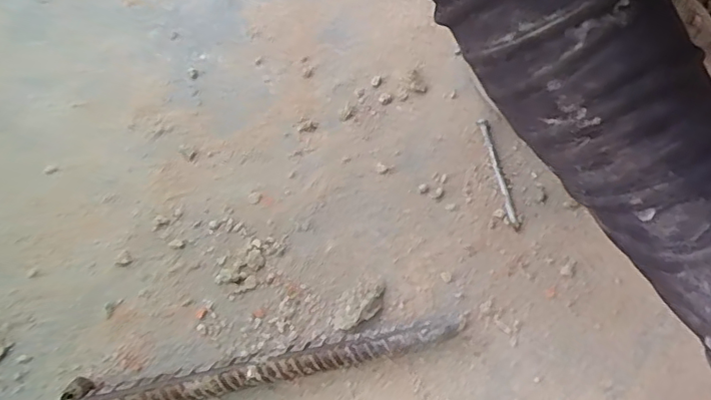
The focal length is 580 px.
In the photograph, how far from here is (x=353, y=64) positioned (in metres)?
0.390

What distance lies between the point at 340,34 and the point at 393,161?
0.106 metres

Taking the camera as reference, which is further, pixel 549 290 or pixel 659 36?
pixel 549 290

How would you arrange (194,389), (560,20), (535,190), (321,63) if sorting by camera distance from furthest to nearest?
1. (321,63)
2. (535,190)
3. (194,389)
4. (560,20)

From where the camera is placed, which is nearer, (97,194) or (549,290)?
(549,290)

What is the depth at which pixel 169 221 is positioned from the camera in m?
0.353

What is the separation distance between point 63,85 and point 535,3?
1.096 ft

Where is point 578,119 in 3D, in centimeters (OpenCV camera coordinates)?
(7.8, -2.8, 19.6)

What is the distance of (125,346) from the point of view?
326 mm

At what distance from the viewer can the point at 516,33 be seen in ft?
0.640

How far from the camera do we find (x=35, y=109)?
39.7 cm

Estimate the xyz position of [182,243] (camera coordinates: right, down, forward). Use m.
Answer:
(-0.099, 0.025, 0.348)

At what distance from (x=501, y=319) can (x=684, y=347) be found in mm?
101

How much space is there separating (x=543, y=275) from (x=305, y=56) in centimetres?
21.1

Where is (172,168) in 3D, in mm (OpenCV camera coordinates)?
(-111, -19, 367)

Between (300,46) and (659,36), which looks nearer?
(659,36)

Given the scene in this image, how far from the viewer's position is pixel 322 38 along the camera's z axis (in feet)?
1.315

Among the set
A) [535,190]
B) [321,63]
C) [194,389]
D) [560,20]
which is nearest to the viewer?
[560,20]

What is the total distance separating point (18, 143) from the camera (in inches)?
15.41

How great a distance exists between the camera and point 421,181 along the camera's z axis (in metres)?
0.351

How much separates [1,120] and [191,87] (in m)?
0.124

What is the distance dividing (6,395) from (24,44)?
23.6 centimetres

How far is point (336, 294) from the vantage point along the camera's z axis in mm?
331
